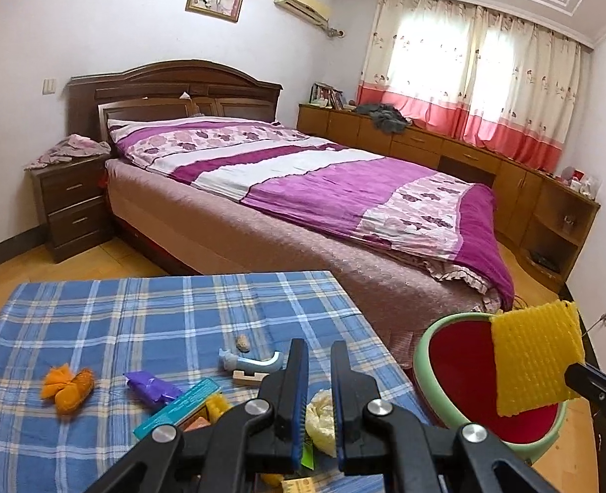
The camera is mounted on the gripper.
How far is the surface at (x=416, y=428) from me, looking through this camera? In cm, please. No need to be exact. 6
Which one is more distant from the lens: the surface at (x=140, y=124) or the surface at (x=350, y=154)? surface at (x=350, y=154)
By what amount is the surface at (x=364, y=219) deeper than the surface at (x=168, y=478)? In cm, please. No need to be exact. 84
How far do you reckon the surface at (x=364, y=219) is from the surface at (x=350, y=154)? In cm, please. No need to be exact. 137
